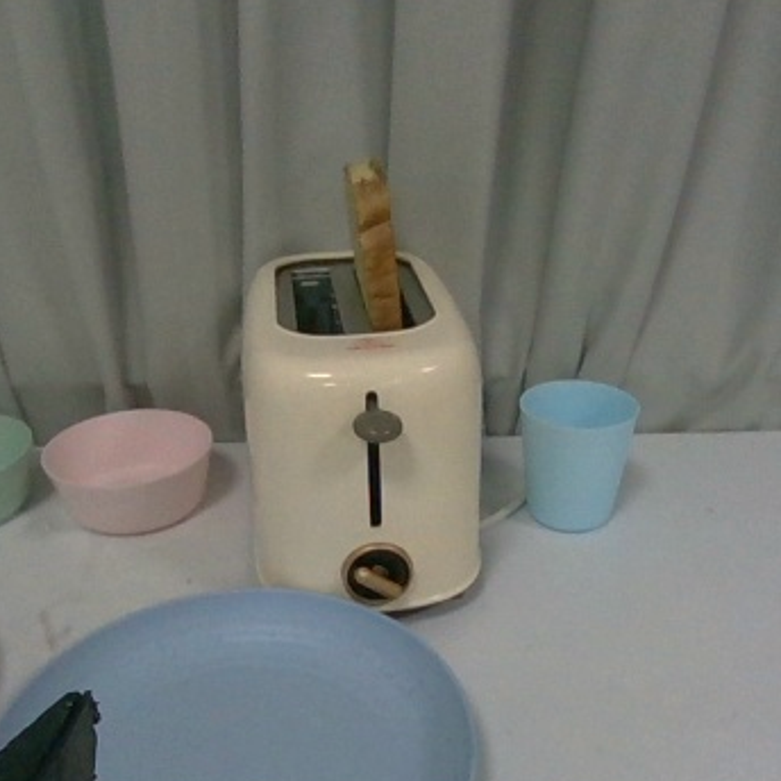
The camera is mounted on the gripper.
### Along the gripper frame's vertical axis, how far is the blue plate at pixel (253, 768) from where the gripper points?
Down: 25.8 cm

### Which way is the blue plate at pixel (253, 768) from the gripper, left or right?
Left

